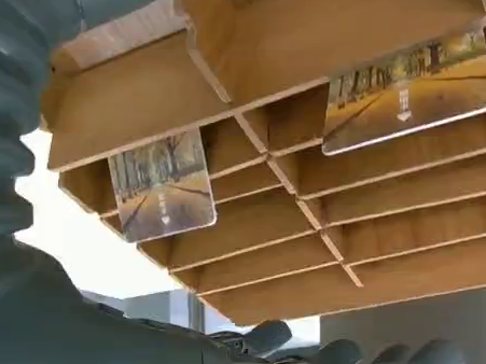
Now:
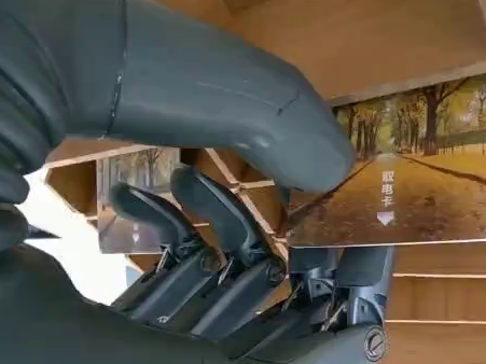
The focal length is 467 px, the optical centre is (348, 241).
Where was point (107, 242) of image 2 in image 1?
[132, 232]
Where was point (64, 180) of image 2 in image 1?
[77, 181]
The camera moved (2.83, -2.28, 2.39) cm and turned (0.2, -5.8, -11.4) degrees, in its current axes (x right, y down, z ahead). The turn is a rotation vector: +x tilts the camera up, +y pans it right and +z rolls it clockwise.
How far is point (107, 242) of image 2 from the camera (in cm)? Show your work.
Same point in image 1: (132, 232)
Lens distortion: small
With the camera's turn undone = (132, 232) rotated by (-0.2, 5.8, 11.4) degrees = (192, 198)
Shift in x = 192 − 107 = 85 px
Pixels from centre = 192 − 348 = -156 px
Depth = (focal length × move right − pixels from centre × move ahead) / shift = (467 × 2.83 − (-156) × 2.39) / 85 = (1321.61 − (-372.84)) / 85 = 1694.45 / 85 = 19.9 cm
